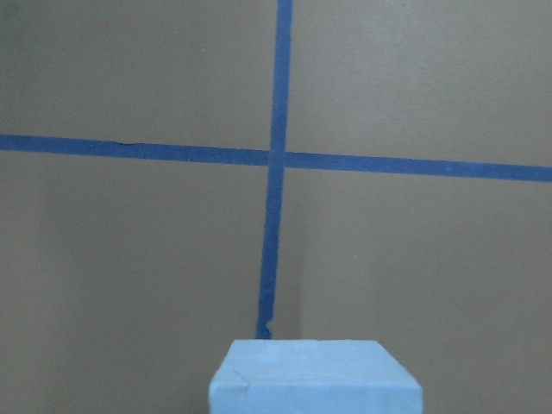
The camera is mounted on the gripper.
What's the depth of the surface at column 142, row 197 in this frame?
The depth is 245 mm.

I'd like to know the distance between the surface at column 181, row 302 and the surface at column 157, row 235.
It comes to 43 mm.

In this picture, how far from the camera is the surface at column 181, row 302?
Looks like 240 mm.

Determine whether the surface at column 231, row 323 is positioned at a distance of less than 600 mm from the camera.
yes

How far away does the surface at column 426, row 28 sit from the point where this was shot?
258 mm or so.

Checking: how far is the surface at column 248, row 202 from my camera right now?
Looks like 246 mm.

